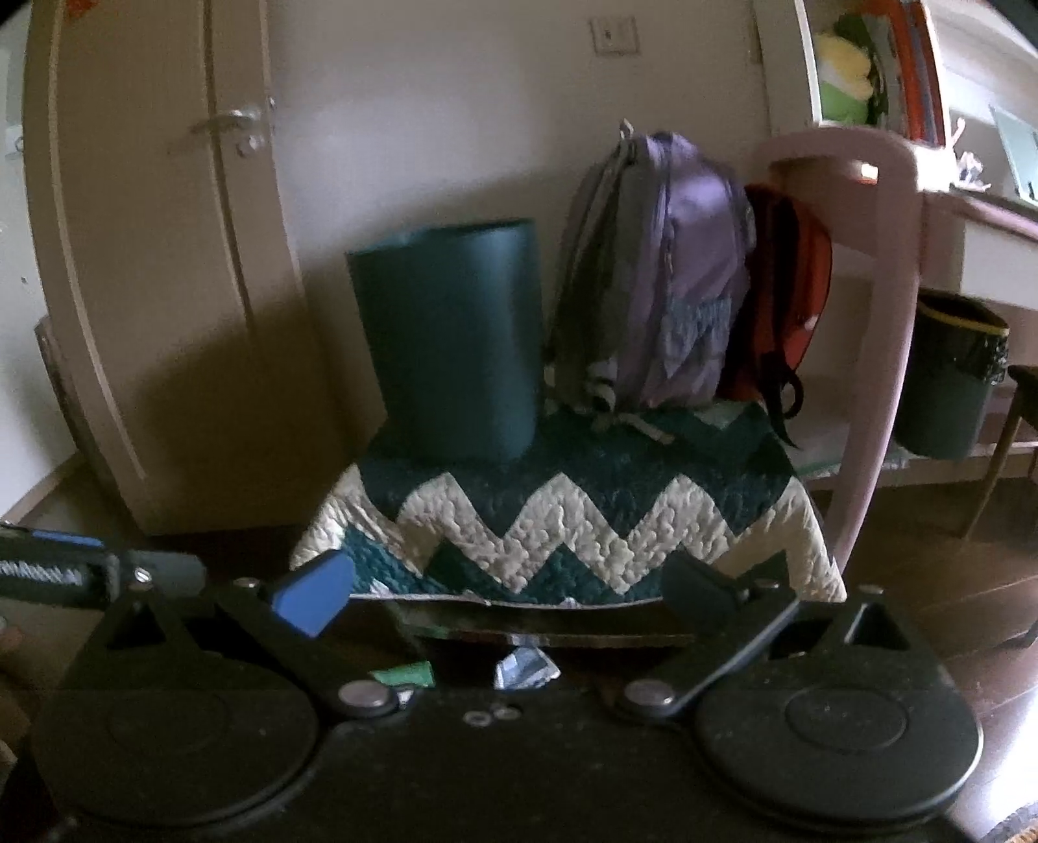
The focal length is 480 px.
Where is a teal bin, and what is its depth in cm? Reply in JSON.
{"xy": [455, 344], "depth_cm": 52.8}
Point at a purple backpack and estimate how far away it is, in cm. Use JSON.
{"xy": [675, 273], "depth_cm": 56.6}
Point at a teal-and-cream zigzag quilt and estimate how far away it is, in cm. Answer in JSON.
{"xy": [558, 526], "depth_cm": 55.4}
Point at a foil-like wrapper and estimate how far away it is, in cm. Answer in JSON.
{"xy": [524, 668], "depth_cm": 70.1}
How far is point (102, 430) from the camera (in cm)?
95.0
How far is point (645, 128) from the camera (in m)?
0.72
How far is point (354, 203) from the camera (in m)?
0.87
